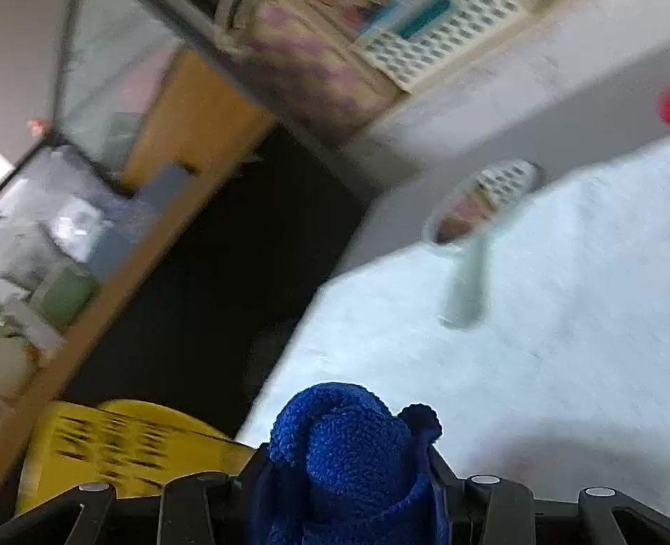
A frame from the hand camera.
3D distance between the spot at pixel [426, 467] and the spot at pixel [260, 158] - 24.2 in
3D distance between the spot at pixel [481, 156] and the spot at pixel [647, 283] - 9.9 in
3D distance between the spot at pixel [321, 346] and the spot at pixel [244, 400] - 29.9 in
